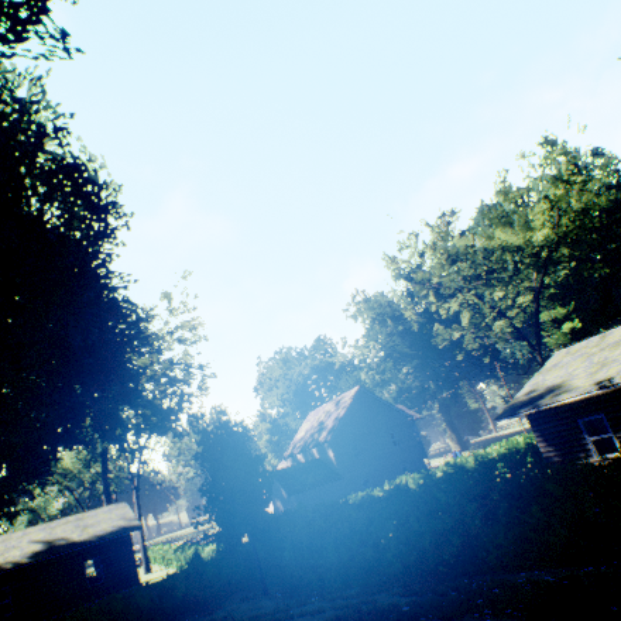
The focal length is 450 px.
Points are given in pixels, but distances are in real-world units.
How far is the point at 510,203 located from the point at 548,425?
6157cm

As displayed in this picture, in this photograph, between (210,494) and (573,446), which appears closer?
(573,446)

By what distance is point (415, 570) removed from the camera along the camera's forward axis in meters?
12.8

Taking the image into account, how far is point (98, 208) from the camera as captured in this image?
20266 millimetres

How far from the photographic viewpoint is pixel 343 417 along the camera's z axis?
43056 mm

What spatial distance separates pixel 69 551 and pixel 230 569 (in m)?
11.0

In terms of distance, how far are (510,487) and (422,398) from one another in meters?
72.1

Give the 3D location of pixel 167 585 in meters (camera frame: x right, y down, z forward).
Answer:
(-7.00, 13.41, 20.45)

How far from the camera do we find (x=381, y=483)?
139 ft

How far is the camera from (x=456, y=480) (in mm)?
13218

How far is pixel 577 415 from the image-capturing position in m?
17.9

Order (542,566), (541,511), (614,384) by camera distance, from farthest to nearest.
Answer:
(614,384)
(541,511)
(542,566)

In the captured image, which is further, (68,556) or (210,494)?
(68,556)

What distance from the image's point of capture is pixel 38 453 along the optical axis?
2680 cm

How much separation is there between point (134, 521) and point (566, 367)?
89.6 ft

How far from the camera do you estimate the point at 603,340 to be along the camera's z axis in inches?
817

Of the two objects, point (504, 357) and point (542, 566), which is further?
point (504, 357)

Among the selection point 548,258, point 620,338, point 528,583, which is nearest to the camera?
point 528,583

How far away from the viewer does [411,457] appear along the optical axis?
45.1 m

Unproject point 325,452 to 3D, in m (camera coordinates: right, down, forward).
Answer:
(1.39, 13.76, 42.39)

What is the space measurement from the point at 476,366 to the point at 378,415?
39347 mm

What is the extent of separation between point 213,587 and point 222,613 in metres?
3.05

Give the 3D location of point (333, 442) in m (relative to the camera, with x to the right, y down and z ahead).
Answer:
(2.17, 12.63, 41.92)
